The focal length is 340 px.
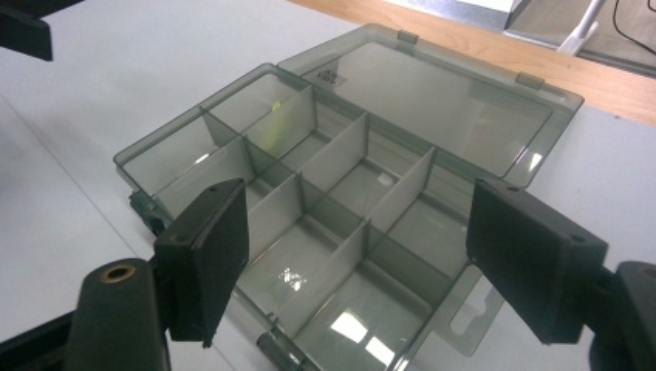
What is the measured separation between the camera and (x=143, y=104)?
0.305 m

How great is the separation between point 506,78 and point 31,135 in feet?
1.343

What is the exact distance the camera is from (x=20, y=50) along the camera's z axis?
0.213 m

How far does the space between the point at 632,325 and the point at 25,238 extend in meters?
0.305

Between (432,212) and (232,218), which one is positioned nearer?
(232,218)

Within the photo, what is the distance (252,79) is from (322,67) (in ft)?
0.228

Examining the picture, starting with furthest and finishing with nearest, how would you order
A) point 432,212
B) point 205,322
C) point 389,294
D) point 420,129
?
point 420,129 → point 432,212 → point 389,294 → point 205,322

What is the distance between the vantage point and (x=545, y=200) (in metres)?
0.214

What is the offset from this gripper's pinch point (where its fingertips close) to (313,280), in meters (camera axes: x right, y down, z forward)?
(-0.015, 0.037, 0.040)

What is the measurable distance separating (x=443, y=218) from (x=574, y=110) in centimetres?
14.4

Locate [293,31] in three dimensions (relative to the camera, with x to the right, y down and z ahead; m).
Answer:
(-0.037, -0.167, 0.366)

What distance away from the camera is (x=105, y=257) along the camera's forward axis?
0.211m

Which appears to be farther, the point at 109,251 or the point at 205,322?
the point at 109,251

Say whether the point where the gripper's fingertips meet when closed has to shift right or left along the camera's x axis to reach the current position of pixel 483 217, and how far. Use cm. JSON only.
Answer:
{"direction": "right", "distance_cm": 3.3}

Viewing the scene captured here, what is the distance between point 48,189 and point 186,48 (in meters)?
0.194

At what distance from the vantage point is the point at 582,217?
20.5 cm

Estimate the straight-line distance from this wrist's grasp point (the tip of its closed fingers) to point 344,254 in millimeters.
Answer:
60

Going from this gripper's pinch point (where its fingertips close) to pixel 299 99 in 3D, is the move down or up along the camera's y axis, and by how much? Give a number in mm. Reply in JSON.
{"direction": "up", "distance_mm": 66}

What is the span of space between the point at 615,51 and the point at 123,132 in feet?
5.944

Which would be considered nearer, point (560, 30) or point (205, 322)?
point (205, 322)

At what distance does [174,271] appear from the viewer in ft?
0.217

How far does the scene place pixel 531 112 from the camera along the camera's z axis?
25.3cm

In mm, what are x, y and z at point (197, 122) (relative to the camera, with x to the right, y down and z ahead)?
(-91, -44, 236)

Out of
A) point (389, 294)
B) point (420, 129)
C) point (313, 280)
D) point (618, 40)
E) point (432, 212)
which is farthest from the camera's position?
point (618, 40)

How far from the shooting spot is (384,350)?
16.8cm

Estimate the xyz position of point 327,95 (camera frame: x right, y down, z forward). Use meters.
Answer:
(0.000, -0.062, 0.233)

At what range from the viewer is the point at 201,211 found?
0.242 feet
